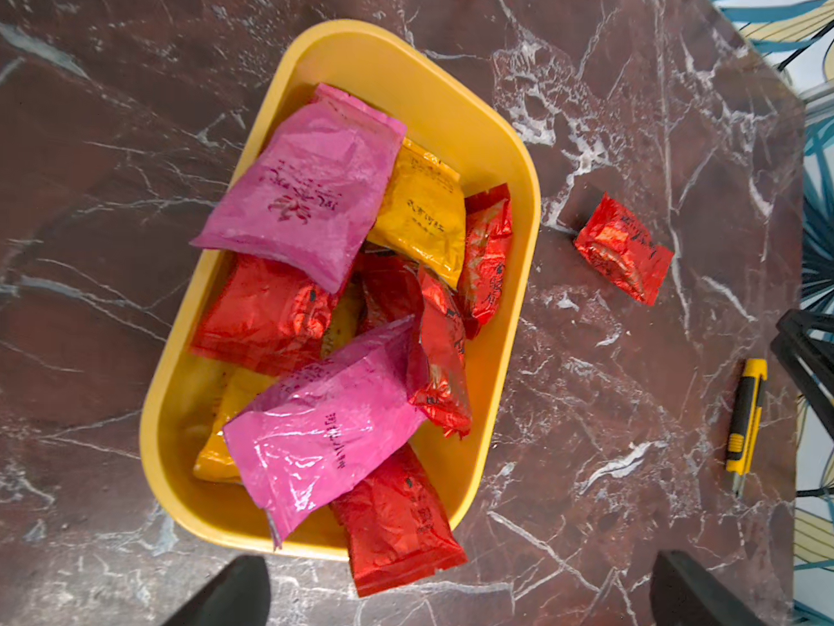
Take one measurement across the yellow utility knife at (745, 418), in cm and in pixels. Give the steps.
Real span ≈ 15.2 cm
Opposite edges: (732, 494), (756, 358)
Span in pixels = √((756 - 732)² + (494 - 358)²) = 138 px
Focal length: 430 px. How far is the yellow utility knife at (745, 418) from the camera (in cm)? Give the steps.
Distance = focal length × real span / span in pixels = 430 × 15.2 / 138 = 47.4 cm
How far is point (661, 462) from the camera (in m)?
0.44
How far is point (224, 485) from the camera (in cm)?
20.4
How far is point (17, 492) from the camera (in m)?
0.19
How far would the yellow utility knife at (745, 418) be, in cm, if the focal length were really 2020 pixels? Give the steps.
Distance = focal length × real span / span in pixels = 2020 × 15.2 / 138 = 222.5 cm
